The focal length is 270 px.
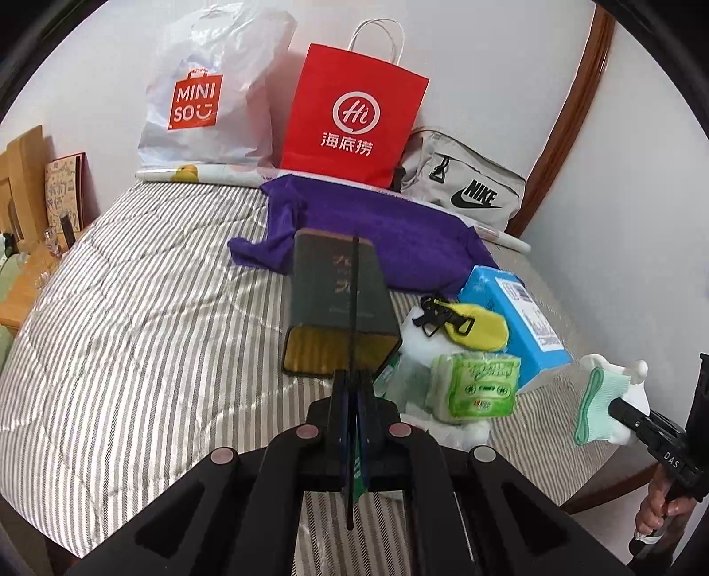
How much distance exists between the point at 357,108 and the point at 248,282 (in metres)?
0.371

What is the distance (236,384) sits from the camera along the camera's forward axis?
18.5cm

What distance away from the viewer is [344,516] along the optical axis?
0.140 metres

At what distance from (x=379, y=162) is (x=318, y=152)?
12.1 centimetres

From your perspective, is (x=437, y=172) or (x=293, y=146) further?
(x=437, y=172)

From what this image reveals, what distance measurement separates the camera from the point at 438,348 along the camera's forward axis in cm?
22.1

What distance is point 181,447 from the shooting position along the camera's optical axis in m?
0.138

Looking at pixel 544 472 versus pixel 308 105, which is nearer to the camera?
pixel 544 472

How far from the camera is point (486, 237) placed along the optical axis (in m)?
0.555

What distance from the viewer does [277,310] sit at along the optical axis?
0.248 meters

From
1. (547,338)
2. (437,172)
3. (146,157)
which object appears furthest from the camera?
(437,172)

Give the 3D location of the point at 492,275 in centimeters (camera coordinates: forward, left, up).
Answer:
(30.6, -17.7, 3.9)

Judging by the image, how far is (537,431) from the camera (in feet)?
0.762

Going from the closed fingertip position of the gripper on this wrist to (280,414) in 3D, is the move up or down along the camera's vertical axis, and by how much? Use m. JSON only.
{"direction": "down", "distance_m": 0.043}

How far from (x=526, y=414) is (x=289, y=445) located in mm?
289

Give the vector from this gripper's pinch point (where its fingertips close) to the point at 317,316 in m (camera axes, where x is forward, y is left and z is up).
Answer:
(0.041, 0.020, 0.029)

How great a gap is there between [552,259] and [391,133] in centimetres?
58.5

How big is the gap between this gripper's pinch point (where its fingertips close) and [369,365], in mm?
78

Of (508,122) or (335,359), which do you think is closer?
(335,359)

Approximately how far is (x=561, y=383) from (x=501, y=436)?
0.182 m

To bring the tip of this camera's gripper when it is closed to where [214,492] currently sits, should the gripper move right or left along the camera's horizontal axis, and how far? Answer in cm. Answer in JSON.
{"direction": "left", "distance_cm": 3.3}

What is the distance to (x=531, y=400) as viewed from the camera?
25.9 centimetres

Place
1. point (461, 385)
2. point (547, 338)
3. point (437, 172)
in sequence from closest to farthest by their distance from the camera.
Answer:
point (461, 385), point (547, 338), point (437, 172)

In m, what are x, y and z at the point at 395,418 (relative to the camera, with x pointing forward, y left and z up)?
(0.087, -0.016, -0.038)

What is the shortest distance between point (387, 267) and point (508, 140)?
640mm

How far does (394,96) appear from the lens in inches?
14.91

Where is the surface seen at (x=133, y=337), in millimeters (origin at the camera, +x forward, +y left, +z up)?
(175, 183, -26)
